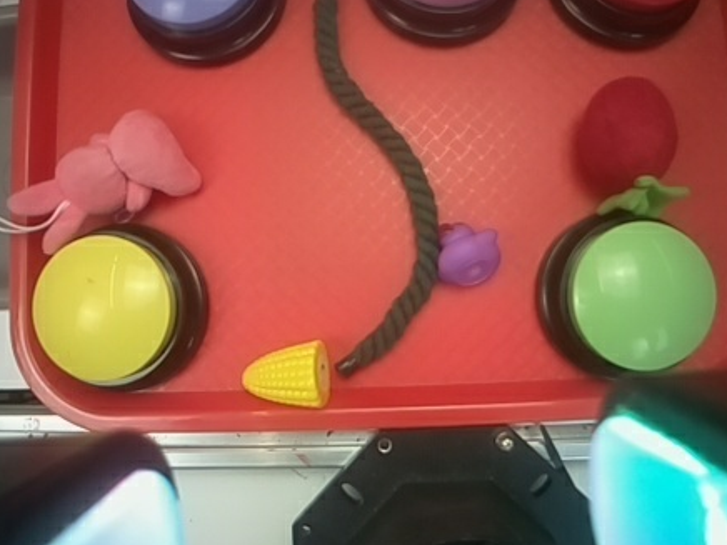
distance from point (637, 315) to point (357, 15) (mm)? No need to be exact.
213
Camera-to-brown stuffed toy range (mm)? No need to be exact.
Not visible.
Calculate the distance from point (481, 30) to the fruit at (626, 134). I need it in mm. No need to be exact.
96
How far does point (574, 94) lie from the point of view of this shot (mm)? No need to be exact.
290
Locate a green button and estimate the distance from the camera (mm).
(639, 290), 247 mm
